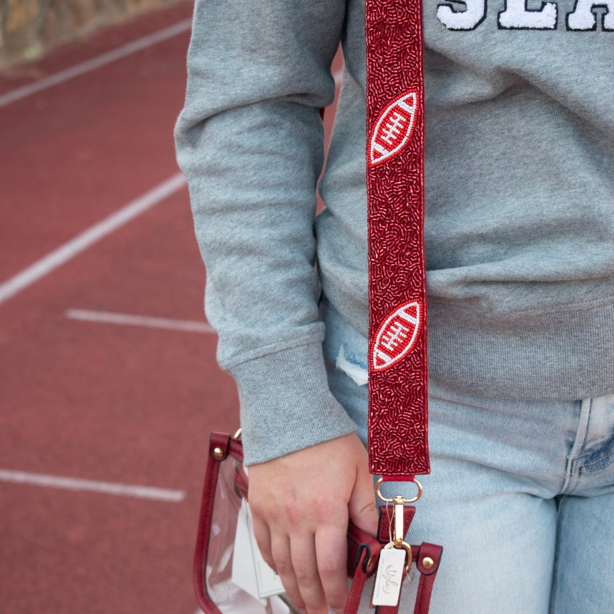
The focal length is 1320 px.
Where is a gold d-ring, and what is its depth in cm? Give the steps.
Location: (394, 499)
Endpoints: (375, 491), (421, 494)
Size in the image = sqrt((421 - 375)^2 + (494 - 491)^2) = 46 px
Physical size: about 4.1 cm
Depth = focal length * physical size / size in the image = 1320 * 4.1 / 46 = 117.7 cm
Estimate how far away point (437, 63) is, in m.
1.183
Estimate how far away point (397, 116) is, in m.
1.142
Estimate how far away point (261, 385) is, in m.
1.222
